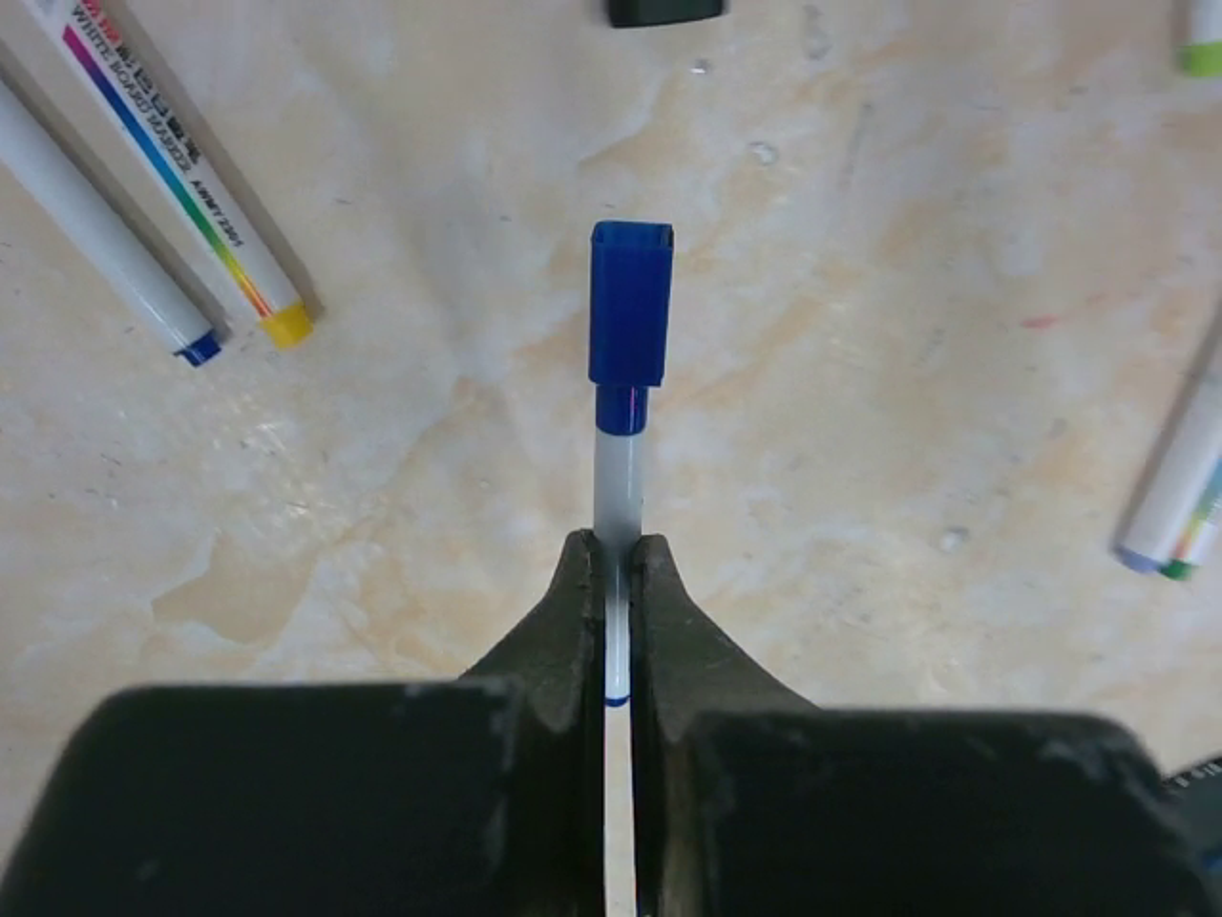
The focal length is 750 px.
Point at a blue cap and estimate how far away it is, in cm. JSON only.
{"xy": [634, 253], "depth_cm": 10.7}
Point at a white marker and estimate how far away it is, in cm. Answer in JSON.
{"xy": [35, 161], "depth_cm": 13.5}
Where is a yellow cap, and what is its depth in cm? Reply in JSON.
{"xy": [291, 325], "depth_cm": 15.5}
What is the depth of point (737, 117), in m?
0.16
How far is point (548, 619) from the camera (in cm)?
9.9
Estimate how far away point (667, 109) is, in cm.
15.9
